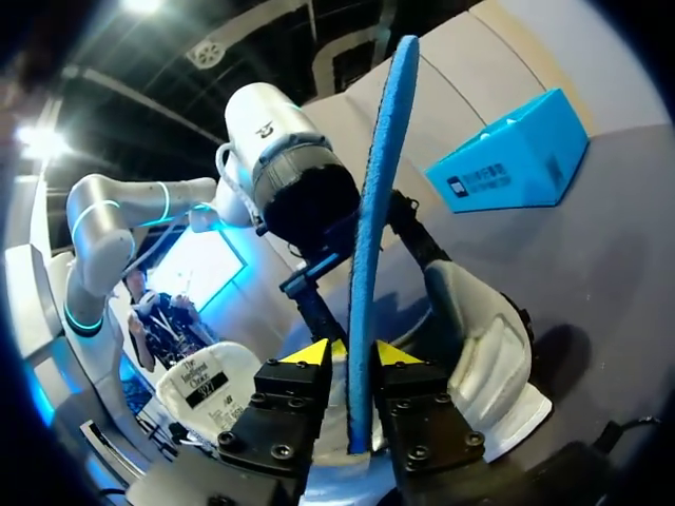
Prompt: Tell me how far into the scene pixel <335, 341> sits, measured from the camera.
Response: 0.17 m

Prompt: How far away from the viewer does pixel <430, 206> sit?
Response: 1.75 m

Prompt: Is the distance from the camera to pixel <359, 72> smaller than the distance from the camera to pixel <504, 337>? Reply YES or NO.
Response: NO

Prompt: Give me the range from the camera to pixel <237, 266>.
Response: 1.73 m

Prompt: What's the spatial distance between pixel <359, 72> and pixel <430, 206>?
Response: 4.08 m

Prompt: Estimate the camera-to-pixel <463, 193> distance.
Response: 0.46 m

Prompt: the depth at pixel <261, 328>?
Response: 1.82 m

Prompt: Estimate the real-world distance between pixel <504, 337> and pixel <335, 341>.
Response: 0.13 m

